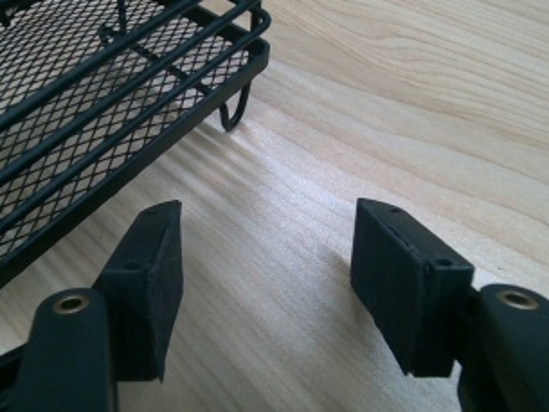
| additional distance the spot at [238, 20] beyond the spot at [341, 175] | 3.7 cm |
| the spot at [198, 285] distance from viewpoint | 10.7 cm |
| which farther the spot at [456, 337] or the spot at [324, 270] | The spot at [324, 270] |
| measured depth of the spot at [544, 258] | 11.9 cm |
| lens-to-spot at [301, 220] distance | 12.0 cm |
